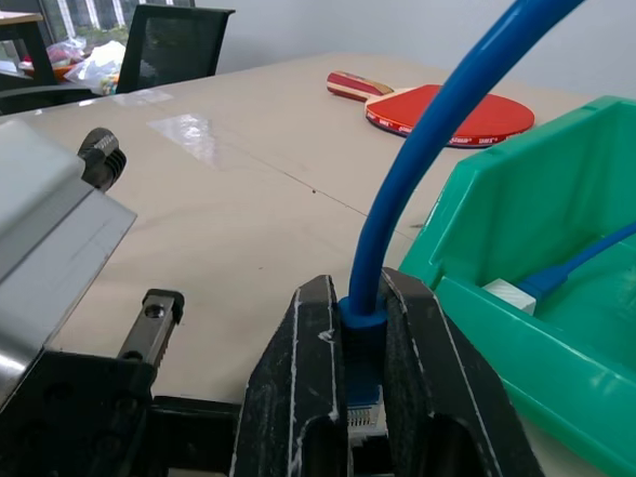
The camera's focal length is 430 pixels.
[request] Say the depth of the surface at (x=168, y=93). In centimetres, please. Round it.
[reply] 59 cm
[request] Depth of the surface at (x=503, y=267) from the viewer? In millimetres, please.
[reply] 196 mm
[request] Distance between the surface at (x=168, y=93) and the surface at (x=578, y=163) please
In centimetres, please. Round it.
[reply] 53 cm
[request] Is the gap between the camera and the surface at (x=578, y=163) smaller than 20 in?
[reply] yep
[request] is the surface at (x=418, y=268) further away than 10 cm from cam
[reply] yep
